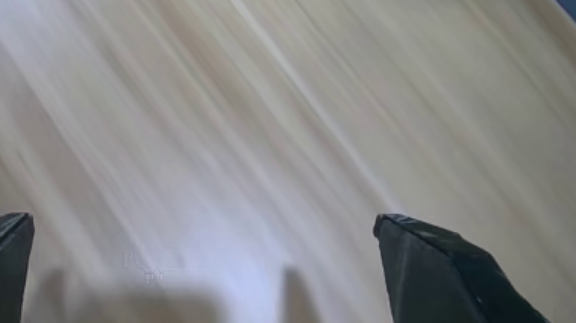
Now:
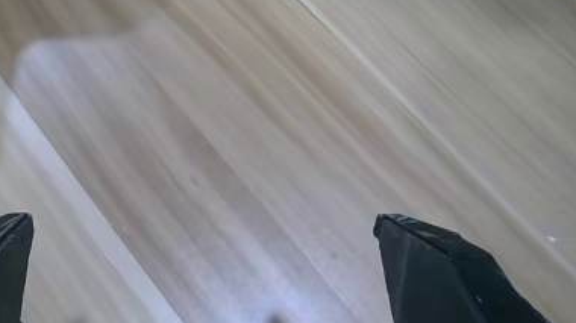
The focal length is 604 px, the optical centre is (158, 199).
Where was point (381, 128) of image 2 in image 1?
[257, 103]
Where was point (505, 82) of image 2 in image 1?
[414, 56]
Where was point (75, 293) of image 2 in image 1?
out of view
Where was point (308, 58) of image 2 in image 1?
[180, 9]
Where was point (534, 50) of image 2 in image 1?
[453, 18]
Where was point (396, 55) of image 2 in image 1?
[287, 12]
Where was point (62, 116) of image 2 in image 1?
out of view
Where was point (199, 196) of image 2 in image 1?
[25, 175]
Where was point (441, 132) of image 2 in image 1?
[330, 113]
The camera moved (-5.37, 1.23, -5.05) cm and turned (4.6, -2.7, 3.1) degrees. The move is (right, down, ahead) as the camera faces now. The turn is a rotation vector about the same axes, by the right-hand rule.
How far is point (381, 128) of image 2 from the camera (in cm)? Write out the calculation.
Same point in image 1: (257, 103)
Lens distortion: small
Corrected for the turn = (257, 103) rotated by (-4.6, 2.7, -3.1) degrees = (281, 146)
Parallax in x = 281 - 381 = -100 px
Pixels from centre = 281 - 158 = 123 px
Depth = (focal length · move right - pixels from centre · move ahead) / parallax = (604 · (-5.37) - 123 · (-5.05)) / (-100) = (-3243.48 - (-621.15)) / (-100) = -2622.33 / (-100) = 26.2 cm
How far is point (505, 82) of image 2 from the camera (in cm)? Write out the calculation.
Same point in image 1: (414, 56)
Lens distortion: small
Corrected for the turn = (414, 56) rotated by (-4.6, 2.7, -3.1) degrees = (437, 90)
Parallax in x = 437 - 505 = -68 px
Pixels from centre = 437 - 158 = 279 px
Depth = (focal length · move right - pixels from centre · move ahead) / parallax = (604 · (-5.37) - 279 · (-5.05)) / (-68) = (-3243.48 - (-1408.95)) / (-68) = -1834.53 / (-68) = 27.0 cm
